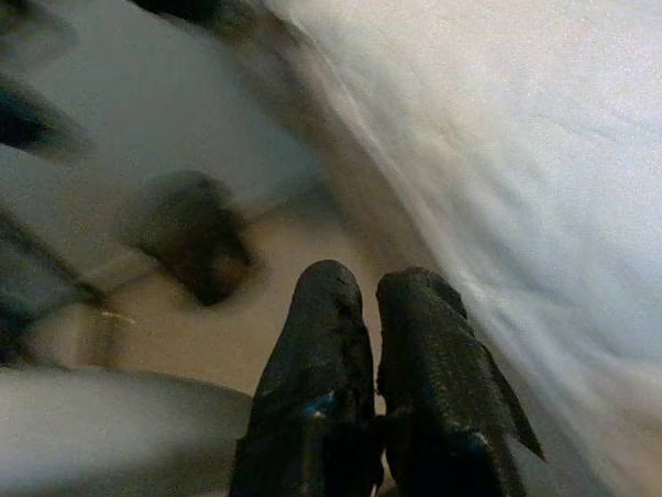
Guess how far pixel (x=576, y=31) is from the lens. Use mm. I'd say 310 millimeters.
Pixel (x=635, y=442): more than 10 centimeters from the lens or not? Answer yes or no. yes
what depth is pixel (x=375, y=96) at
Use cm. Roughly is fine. The depth is 46 centimeters.
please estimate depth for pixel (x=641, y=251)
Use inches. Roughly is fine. About 8 inches from the camera.
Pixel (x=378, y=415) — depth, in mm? Looks like 66 millimeters.
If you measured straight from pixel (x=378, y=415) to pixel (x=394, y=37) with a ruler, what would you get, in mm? About 457 millimeters.
